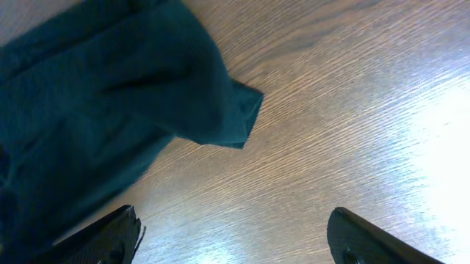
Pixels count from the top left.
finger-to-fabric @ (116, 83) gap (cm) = 21.4
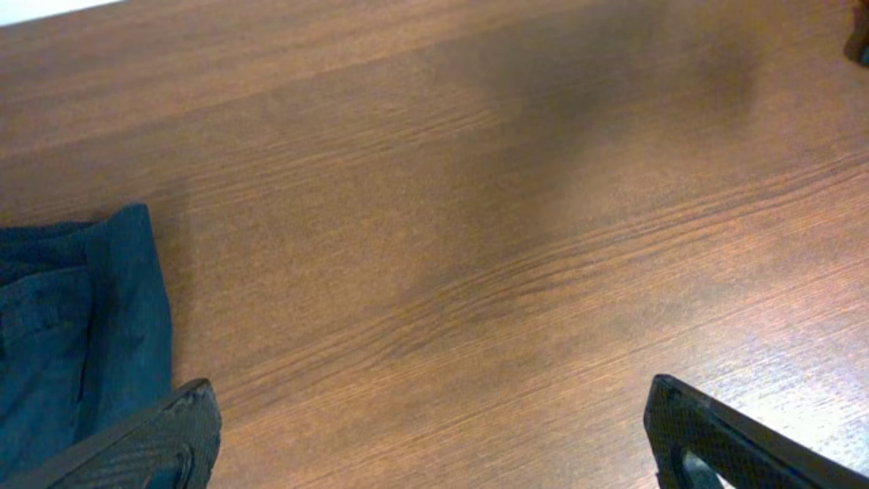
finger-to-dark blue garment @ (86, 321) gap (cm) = 32.0
